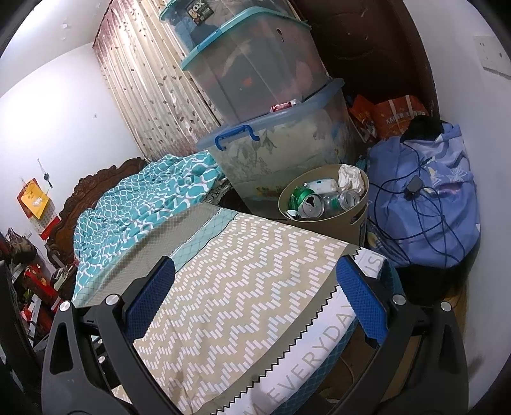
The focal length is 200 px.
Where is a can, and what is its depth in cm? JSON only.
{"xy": [309, 205], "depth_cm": 40.3}
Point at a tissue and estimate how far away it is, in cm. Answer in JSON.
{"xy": [350, 177], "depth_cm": 40.8}
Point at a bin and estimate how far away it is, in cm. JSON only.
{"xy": [261, 61], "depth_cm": 43.6}
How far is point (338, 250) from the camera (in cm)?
25.4
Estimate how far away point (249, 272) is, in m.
0.304
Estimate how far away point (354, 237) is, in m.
0.384
